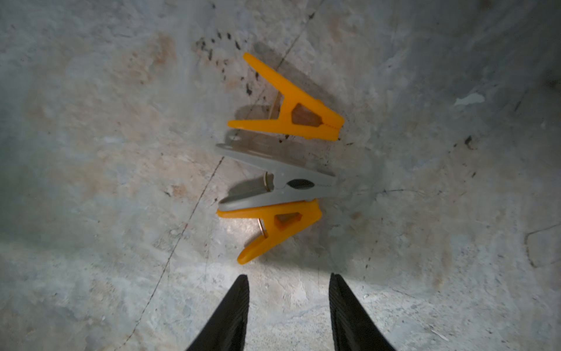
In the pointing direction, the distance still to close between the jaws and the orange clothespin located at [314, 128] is 2 centimetres.
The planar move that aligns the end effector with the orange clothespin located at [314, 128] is 1 centimetre right and 7 centimetres up.
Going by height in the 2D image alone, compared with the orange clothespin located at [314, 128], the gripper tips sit lower.
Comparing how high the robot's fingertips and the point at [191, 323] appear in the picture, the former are higher.
